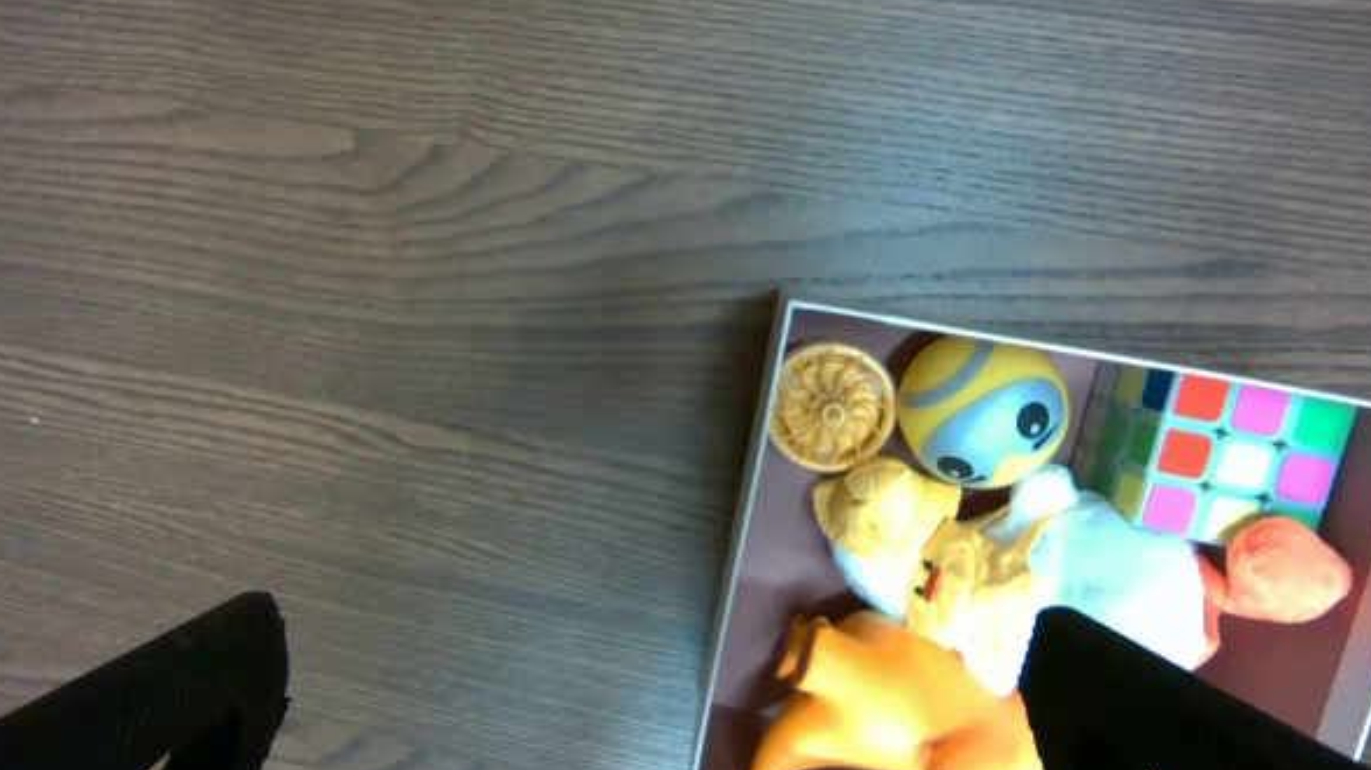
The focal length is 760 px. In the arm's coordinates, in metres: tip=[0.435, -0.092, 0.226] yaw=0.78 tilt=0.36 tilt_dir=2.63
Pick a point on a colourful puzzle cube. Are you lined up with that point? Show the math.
Colourful puzzle cube: at (1208, 453)
Spot straight below the gripper: (713, 384)
Error right in the picture ≈ 0.167 m
Error up in the picture ≈ -0.010 m
Picture right, in the arm's axes = (cos(yaw), sin(yaw)) = (cos(0.78), sin(0.78)) = (0.711, 0.703)
Picture up, in the arm's axes = (-sin(yaw), cos(yaw)) = (-0.703, 0.711)
Move = error right × picture right + error up × picture up = 0.167 × (0.711, 0.703) + (-0.010) × (-0.703, 0.711) = (0.126, 0.110) m
Target = tip + move = (0.435, -0.092) + (0.126, 0.110) = (0.561, 0.018) m
Length of the move = √(0.126² + 0.110²) = 0.167 m
Lined up (within 0.02 m)? 0.167 ≥ 0.02, so no
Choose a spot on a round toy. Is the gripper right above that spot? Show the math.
Round toy: at (987, 407)
Spot straight below the gripper: (713, 384)
Error right in the picture ≈ 0.095 m
Error up in the picture ≈ 0.003 m
Picture right, in the arm's axes = (cos(yaw), sin(yaw)) = (cos(0.78), sin(0.78)) = (0.711, 0.703)
Picture up, in the arm's axes = (-sin(yaw), cos(yaw)) = (-0.703, 0.711)
Move = error right × picture right + error up × picture up = 0.095 × (0.711, 0.703) + 0.003 × (-0.703, 0.711) = (0.065, 0.069) m
Target = tip + move = (0.435, -0.092) + (0.065, 0.069) = (0.500, -0.023) m
Length of the move = √(0.065² + 0.069²) = 0.095 m
Lined up (within 0.02 m)? 0.095 ≥ 0.02, so no
